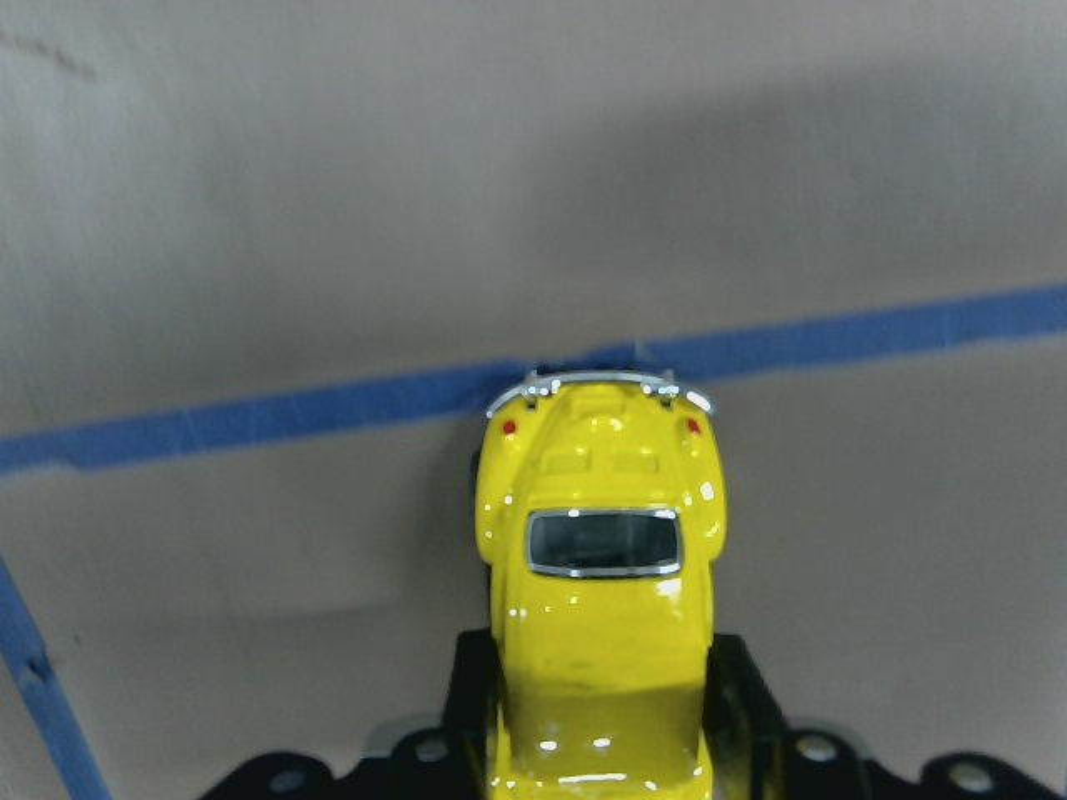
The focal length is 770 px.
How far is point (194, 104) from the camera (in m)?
0.141
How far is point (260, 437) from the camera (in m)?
0.164
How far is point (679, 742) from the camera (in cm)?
13.4
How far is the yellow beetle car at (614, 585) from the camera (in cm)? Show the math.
Real size ≈ 4.0 cm
Edges: (490, 585), (711, 585)
Size in the image = 711 − 490 = 221 px
Distance = focal length × real size / size in the image = 770 × 4.0 / 221 = 13.9 cm
